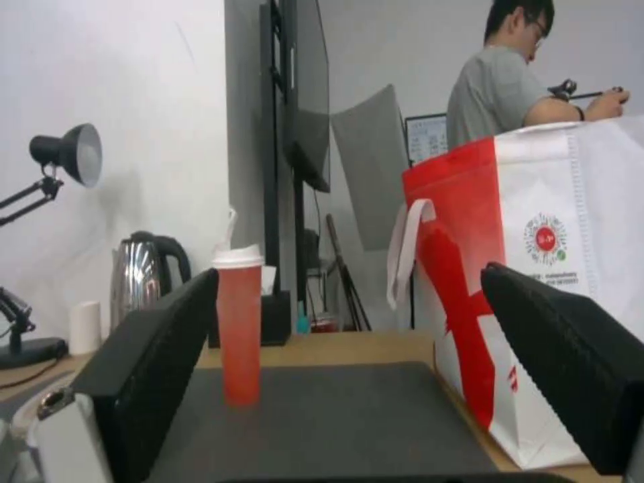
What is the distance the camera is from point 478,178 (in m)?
0.399

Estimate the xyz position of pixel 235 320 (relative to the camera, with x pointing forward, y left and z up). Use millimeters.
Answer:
(519, 140, -95)

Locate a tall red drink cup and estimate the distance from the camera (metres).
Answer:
(239, 322), 0.521 metres

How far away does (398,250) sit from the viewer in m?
0.551

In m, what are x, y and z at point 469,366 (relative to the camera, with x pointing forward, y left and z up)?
(0.413, -0.187, -0.120)

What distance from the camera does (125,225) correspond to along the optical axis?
3.294ft

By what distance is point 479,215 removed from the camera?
1.304 ft

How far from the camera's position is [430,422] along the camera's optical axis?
460 millimetres

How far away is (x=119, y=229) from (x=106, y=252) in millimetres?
71

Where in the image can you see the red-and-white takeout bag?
(537,268)

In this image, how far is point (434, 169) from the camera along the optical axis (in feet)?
1.430

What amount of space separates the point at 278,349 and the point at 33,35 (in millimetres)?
1085

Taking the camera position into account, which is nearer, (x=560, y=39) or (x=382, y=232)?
(x=382, y=232)

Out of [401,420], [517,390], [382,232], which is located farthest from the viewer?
[382,232]

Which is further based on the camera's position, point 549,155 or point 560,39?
point 560,39

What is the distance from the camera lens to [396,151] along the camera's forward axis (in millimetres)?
1739

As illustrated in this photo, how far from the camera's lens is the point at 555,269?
0.367m

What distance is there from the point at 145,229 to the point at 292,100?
54.0 cm

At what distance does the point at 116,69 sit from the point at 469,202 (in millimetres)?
1079
